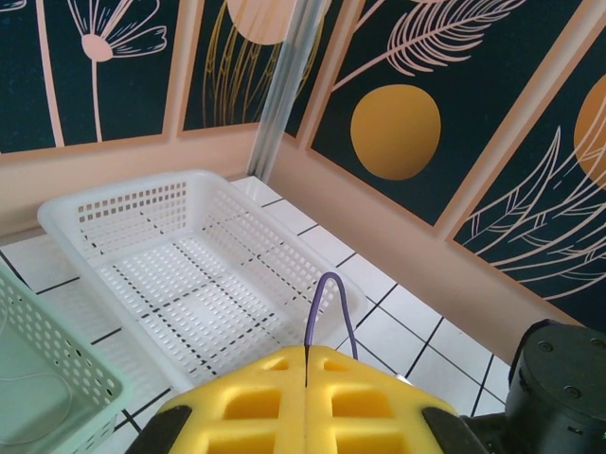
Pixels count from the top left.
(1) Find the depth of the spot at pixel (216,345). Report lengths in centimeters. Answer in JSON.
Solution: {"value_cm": 47.7}
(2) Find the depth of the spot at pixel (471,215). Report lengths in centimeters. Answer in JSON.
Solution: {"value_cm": 66.1}
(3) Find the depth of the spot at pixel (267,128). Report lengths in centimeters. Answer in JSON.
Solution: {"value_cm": 83.7}
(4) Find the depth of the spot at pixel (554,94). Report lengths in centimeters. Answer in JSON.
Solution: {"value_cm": 54.0}
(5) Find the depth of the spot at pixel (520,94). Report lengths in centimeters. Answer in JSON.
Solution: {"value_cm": 56.4}
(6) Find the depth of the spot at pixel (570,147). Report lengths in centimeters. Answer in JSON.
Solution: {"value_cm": 54.8}
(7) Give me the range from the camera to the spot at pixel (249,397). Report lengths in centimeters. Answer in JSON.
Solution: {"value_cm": 7.3}
